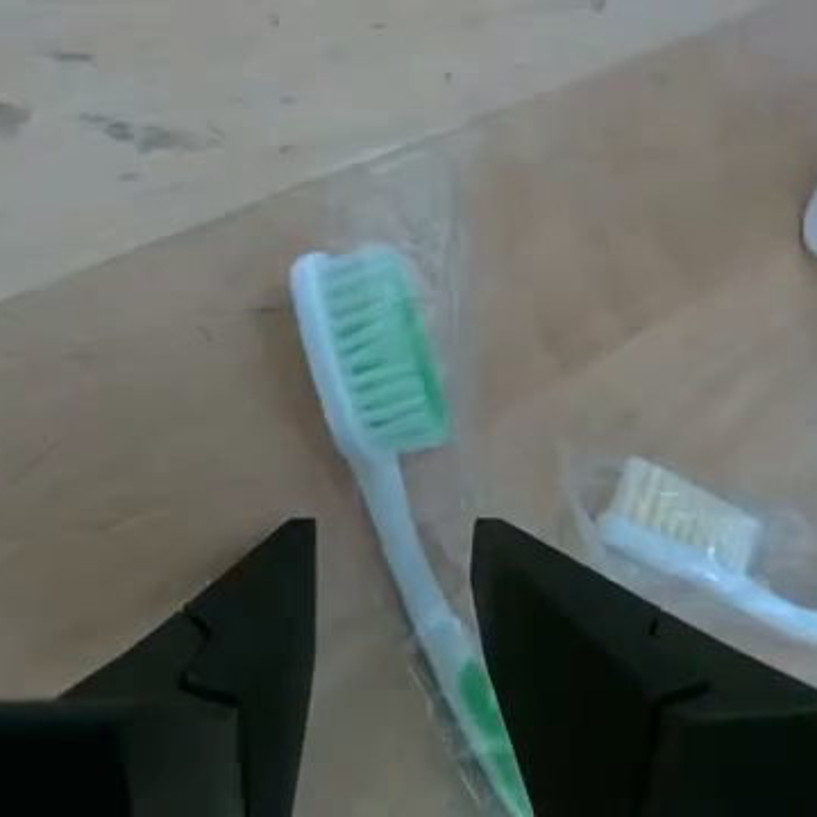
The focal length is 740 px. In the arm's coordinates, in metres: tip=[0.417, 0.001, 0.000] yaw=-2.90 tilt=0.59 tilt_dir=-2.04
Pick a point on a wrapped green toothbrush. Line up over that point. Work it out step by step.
Wrapped green toothbrush: at (373, 375)
Going straight down, the gripper lands at: (385, 543)
Gap right in the picture ≈ -0.008 m
Gap up in the picture ≈ 0.024 m
Picture right, in the arm's axes = (cos(yaw), sin(yaw)) = (cos(-2.90), sin(-2.90)) = (-0.971, -0.239)
Picture up, in the arm's axes = (-sin(yaw), cos(yaw)) = (0.239, -0.971)
Move = gap right × picture right + gap up × picture up = -0.008 × (-0.971, -0.239) + 0.024 × (0.239, -0.971) = (0.014, -0.021) m
New position = tip + move = (0.417, 0.001) + (0.014, -0.021) = (0.431, -0.020) m
Distance to move = √(0.014² + (-0.021)²) = 0.025 m
Lined up before moving (within 0.02 m)? 0.025 ≥ 0.02, so no
